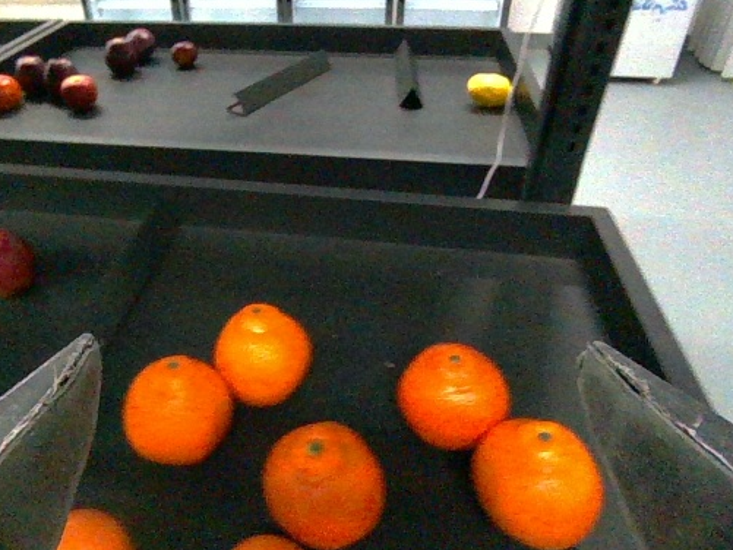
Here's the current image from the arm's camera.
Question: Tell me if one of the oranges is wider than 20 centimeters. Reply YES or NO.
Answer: NO

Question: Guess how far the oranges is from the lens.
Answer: about 41.7 centimeters

